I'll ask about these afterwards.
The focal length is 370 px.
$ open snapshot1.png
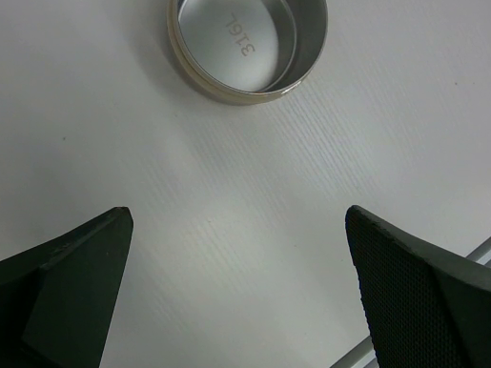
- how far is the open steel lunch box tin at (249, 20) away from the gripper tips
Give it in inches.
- ~8.1 inches
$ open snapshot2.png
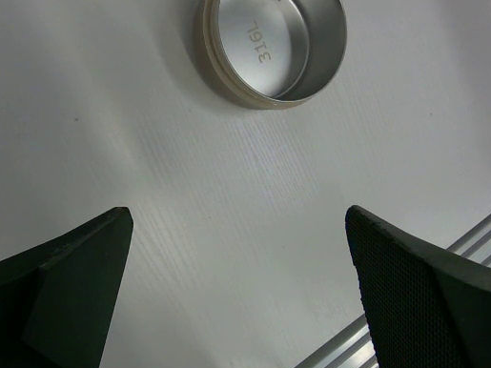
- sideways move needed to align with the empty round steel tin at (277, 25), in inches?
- 1.4 inches right
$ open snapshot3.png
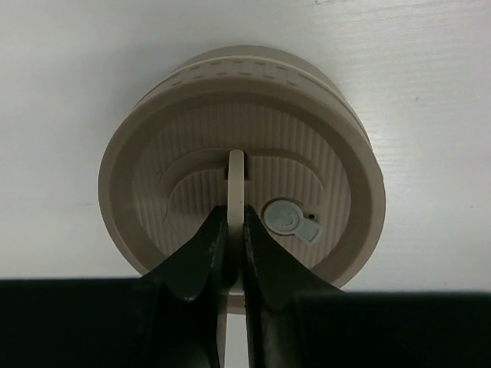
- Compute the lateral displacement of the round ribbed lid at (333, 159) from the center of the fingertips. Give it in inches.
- 1.4 inches right
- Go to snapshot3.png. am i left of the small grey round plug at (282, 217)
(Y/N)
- Y
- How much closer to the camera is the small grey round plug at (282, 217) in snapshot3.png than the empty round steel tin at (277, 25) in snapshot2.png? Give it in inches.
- 6.9 inches
